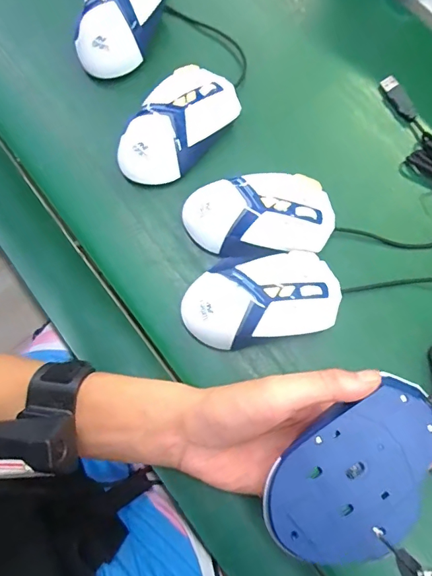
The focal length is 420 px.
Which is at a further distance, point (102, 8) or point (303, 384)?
point (102, 8)

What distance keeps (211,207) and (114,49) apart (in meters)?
0.188

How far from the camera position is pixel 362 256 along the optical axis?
1.177 ft

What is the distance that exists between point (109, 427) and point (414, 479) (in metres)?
0.190

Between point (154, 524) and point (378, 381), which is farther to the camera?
point (154, 524)

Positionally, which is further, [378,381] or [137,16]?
[137,16]

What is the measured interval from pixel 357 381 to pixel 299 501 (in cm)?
7.6

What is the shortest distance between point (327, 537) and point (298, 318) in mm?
143

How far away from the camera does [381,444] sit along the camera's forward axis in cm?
24.4

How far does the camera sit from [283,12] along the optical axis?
0.451 meters

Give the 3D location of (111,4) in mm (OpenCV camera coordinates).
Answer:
(-93, -253, 378)

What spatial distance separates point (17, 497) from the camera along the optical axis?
0.376 metres

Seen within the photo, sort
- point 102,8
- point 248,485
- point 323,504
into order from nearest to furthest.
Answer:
point 323,504
point 248,485
point 102,8

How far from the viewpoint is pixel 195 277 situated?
1.173 ft

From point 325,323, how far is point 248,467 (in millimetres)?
121

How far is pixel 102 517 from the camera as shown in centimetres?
44.6

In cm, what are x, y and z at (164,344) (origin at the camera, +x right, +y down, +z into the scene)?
(-4.3, 4.6, 34.8)

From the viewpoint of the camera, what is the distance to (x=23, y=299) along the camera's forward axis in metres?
1.236

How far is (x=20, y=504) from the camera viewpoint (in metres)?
0.375

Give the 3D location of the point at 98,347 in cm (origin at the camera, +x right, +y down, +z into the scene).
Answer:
(-10.2, 5.2, 36.6)

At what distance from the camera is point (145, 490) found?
488mm

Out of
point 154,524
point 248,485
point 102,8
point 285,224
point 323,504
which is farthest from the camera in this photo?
point 154,524

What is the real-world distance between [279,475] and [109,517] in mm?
289
